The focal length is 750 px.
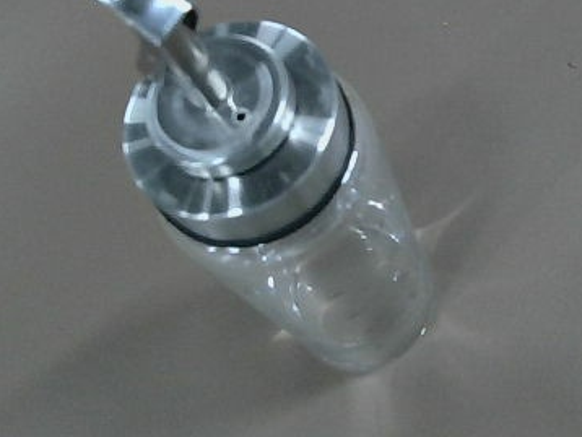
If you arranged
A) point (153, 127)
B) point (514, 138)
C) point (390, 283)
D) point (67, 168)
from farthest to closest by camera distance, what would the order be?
point (67, 168) → point (514, 138) → point (390, 283) → point (153, 127)

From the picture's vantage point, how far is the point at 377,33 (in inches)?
13.96

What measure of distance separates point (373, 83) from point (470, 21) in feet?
0.18

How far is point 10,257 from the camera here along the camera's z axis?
0.37 meters

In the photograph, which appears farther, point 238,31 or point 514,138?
point 514,138

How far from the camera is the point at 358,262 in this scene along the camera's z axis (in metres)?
0.20

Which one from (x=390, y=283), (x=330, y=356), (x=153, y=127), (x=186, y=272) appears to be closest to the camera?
(x=153, y=127)

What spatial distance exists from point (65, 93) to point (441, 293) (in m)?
0.22

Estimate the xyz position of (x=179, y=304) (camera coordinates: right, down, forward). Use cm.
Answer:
(-4.8, 3.7, 33.7)

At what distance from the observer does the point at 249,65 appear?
16.3 centimetres

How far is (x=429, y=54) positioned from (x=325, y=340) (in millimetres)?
157

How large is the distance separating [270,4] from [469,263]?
0.551 ft

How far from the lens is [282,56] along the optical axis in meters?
0.17

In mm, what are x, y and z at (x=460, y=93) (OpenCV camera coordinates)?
(77, -56, 333)

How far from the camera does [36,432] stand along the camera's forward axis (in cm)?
33.6

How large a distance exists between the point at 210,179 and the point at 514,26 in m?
0.23

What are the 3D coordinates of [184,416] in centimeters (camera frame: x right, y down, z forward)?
(-4.3, 8.1, 32.0)

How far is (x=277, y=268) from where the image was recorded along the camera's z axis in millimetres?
186

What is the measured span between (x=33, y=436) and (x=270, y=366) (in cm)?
10.7

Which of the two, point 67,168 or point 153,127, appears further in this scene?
point 67,168

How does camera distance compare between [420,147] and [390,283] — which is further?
[420,147]

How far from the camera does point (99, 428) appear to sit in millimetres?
329

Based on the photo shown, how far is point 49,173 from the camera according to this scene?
14.89 inches
